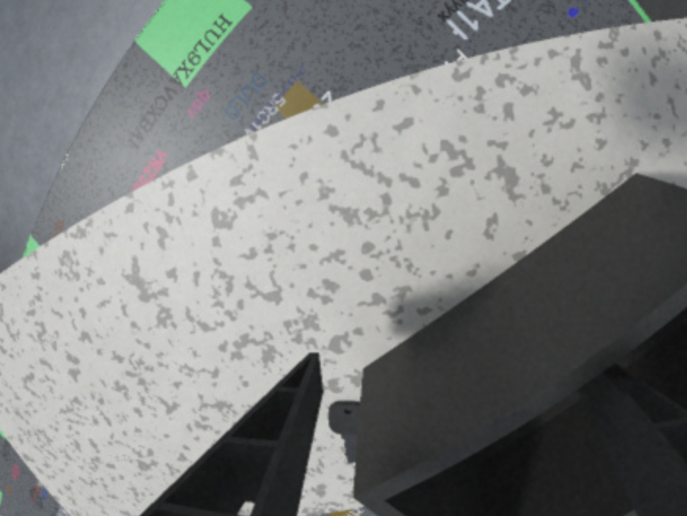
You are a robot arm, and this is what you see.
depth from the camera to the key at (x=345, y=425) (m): 0.208
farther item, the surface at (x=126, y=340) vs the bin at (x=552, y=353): surface at (x=126, y=340)
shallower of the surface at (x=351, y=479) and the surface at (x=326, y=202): surface at (x=326, y=202)
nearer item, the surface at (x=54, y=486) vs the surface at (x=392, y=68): surface at (x=392, y=68)
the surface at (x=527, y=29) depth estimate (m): 0.146
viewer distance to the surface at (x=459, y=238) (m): 0.175
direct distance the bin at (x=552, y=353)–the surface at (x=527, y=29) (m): 0.128
